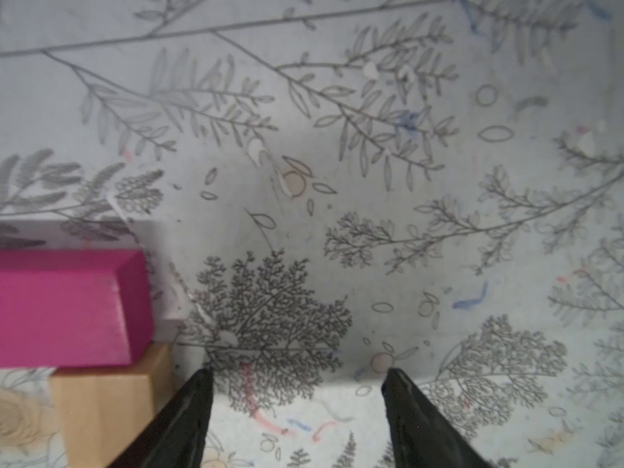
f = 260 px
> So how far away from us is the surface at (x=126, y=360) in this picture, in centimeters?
Approx. 7.3 cm
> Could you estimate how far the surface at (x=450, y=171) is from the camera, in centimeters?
Approx. 8.6 cm
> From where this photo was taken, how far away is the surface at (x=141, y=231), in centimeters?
Approx. 7.8 cm
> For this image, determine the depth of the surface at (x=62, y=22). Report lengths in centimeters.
Approx. 6.2 cm
